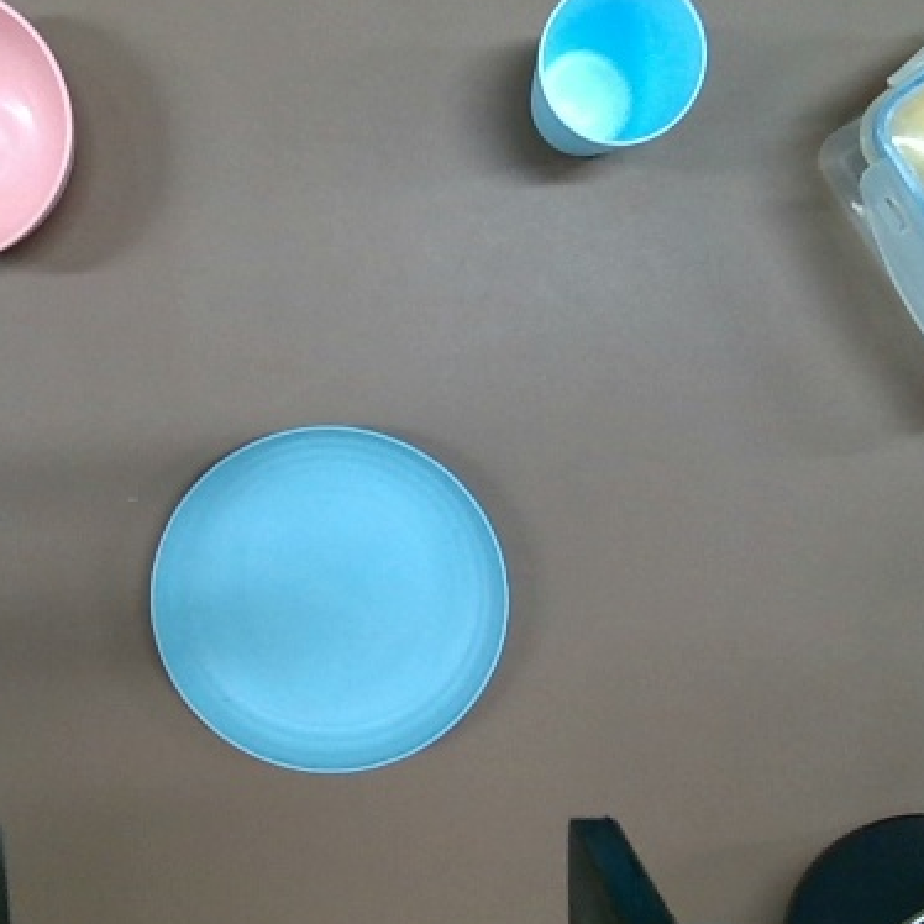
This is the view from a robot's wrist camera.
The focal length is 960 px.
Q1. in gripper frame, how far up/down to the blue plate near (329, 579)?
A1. down: 3.9 centimetres

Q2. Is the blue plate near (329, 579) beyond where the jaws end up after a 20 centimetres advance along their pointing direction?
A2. yes

